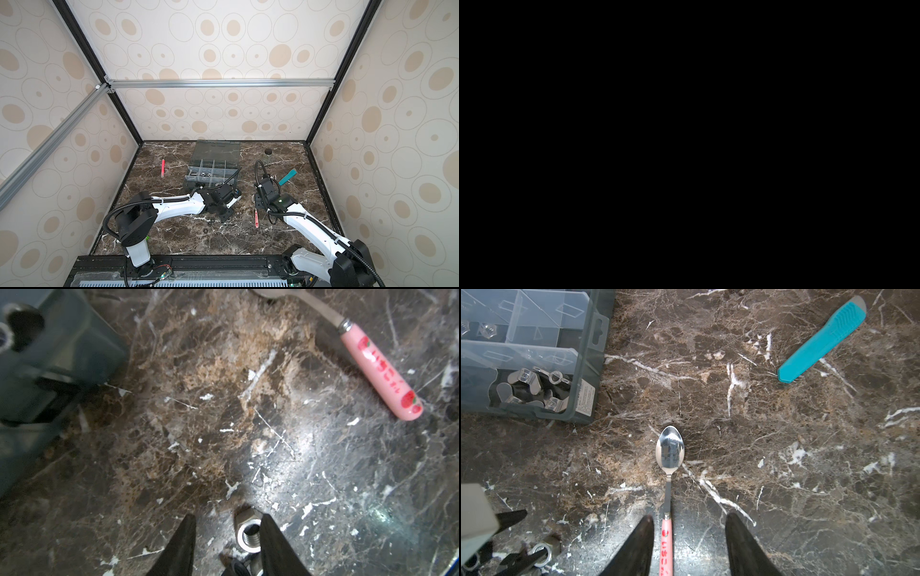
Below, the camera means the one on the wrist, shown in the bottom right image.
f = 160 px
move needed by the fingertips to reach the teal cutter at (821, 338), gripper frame It needs 17.6 cm to the right, 9.3 cm up and 17.9 cm forward.
